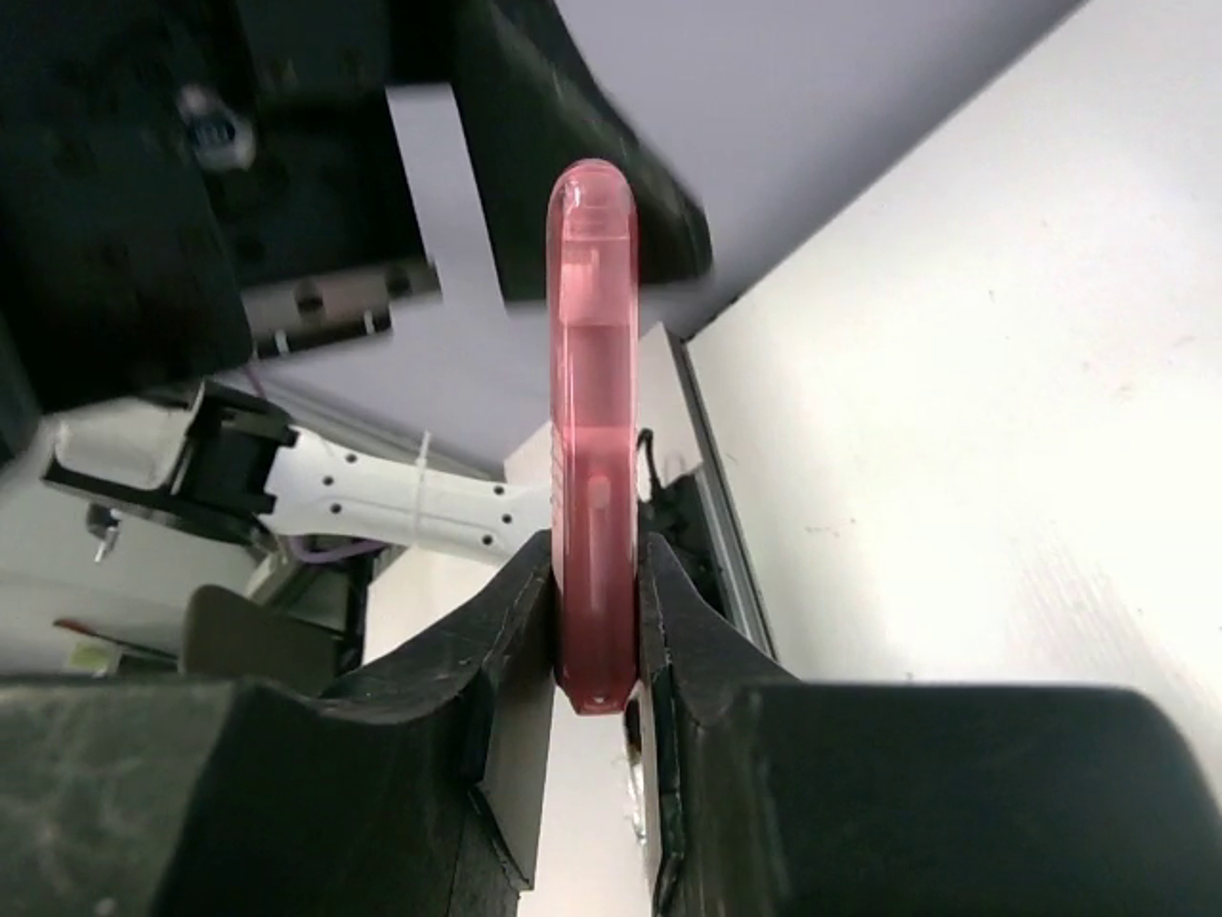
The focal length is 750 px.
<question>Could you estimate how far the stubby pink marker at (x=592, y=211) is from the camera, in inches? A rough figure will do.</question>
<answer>5</answer>
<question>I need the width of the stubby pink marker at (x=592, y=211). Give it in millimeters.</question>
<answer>12</answer>
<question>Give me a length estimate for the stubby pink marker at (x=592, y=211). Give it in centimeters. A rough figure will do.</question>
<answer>9</answer>
